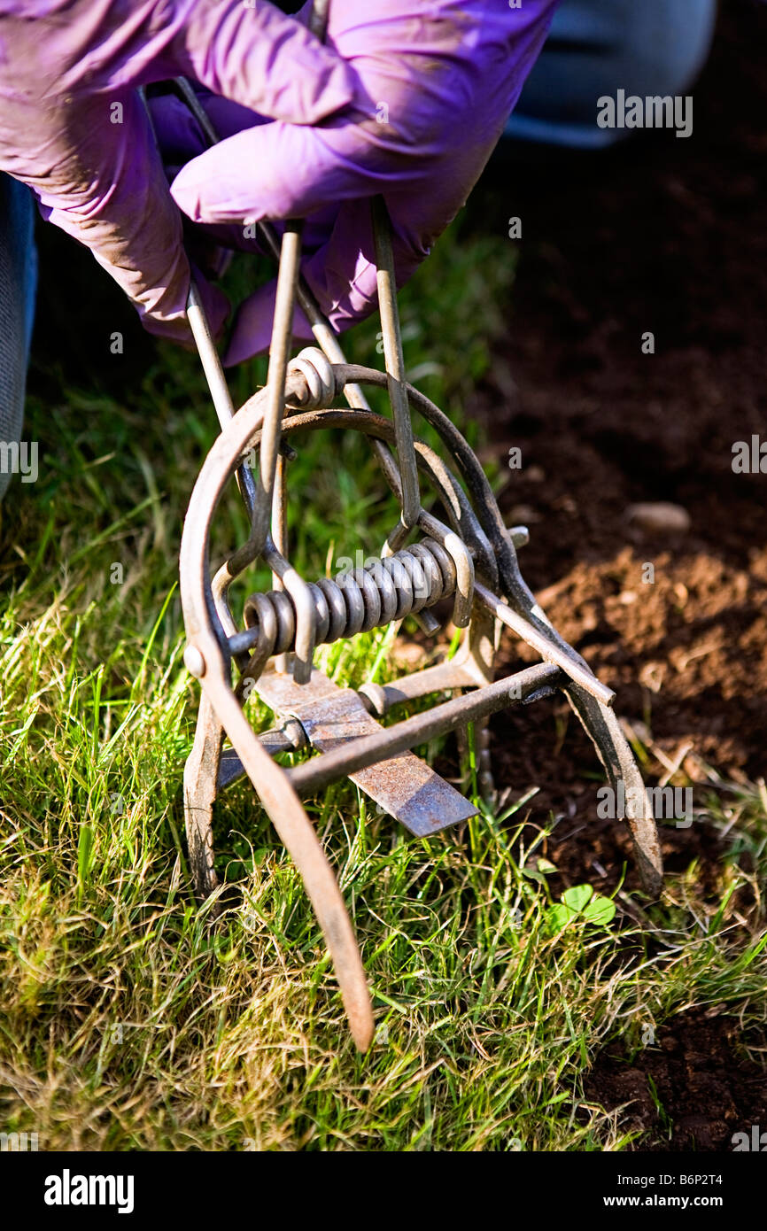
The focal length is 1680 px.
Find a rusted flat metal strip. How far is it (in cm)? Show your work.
Location: (382, 778)
Edges: (266, 672), (456, 823)
Size in the image = sqrt((456 - 266)^2 + (823 - 672)^2) = 243 px
Real size: about 5.9 cm
Depth = focal length * real size / size in the image = 1680 * 5.9 / 243 = 40.8 cm
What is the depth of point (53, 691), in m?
0.446
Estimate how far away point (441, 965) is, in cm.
40.9
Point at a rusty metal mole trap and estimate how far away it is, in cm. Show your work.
Location: (357, 609)
Edges: (290, 226), (365, 1045)
Size in the image = sqrt((365 - 290)^2 + (1045 - 226)^2) = 822 px
Real size: about 19.3 cm
Depth = focal length * real size / size in the image = 1680 * 19.3 / 822 = 39.4 cm
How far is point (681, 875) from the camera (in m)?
0.456
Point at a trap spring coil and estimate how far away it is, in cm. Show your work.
Location: (355, 599)
Edges: (254, 633), (453, 567)
Size in the image = sqrt((453 - 254)^2 + (633 - 567)^2) = 210 px
Real size: about 4.8 cm
Depth = focal length * real size / size in the image = 1680 * 4.8 / 210 = 38.4 cm
